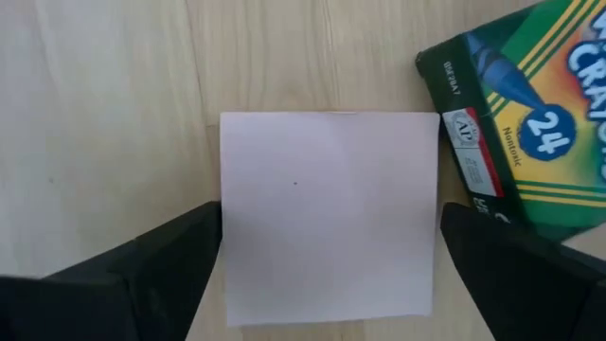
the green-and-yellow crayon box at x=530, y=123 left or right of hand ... right
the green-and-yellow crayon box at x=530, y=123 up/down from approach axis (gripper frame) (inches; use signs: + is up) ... 1.5
